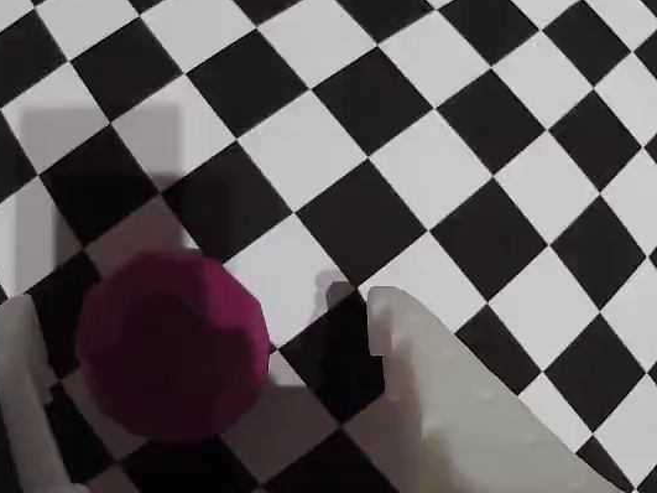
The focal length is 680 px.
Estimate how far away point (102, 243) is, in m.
0.137
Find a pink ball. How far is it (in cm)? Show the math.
Location: (171, 332)
Opposite edges: (105, 281), (239, 415)
Apparent span = sqrt((239 - 105)**2 + (415 - 281)**2) = 190 px
True span ~ 3.2 cm
Depth = focal length * true span / apparent span = 680 * 3.2 / 190 = 11.5 cm
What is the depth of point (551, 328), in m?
0.138
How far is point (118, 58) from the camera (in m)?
0.151
